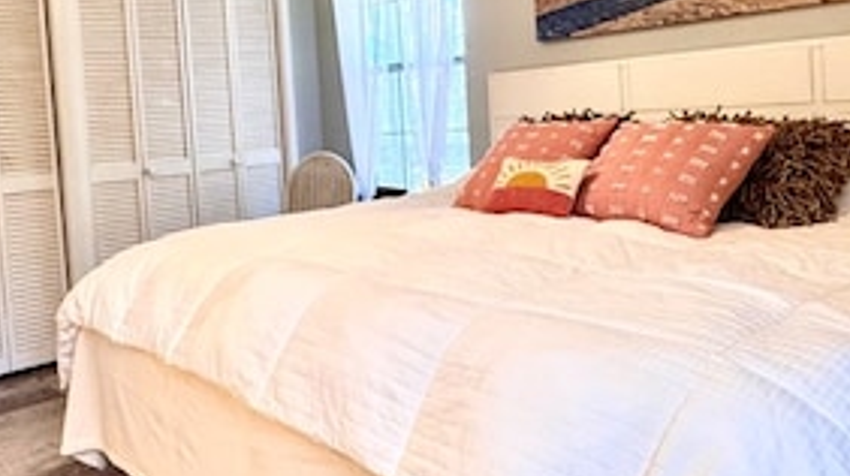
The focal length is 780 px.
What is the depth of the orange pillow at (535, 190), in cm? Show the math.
Edge pixels: (492, 184), (581, 187)
True size ≈ 26.9 cm
Size in pixels = √((581 − 492)² + (187 − 184)²) = 89 px
Distance from the camera = focal length × true size ÷ size in pixels = 780 × 26.9 ÷ 89 = 235.8 cm
